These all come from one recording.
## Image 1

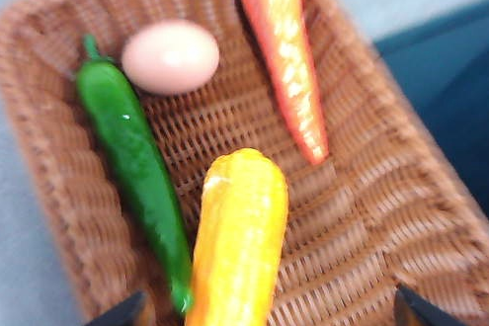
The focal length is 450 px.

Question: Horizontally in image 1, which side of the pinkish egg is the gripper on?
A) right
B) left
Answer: A

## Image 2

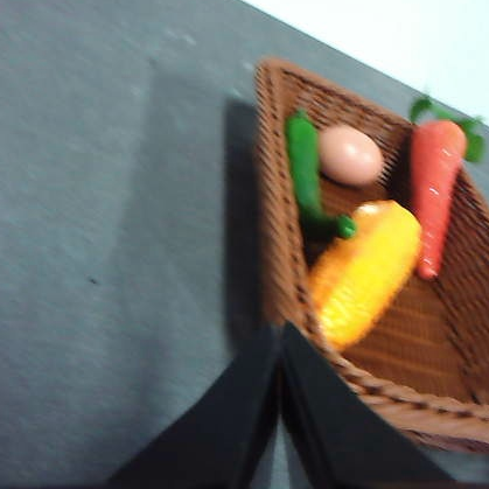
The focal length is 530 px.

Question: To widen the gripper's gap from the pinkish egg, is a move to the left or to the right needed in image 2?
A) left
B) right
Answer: A

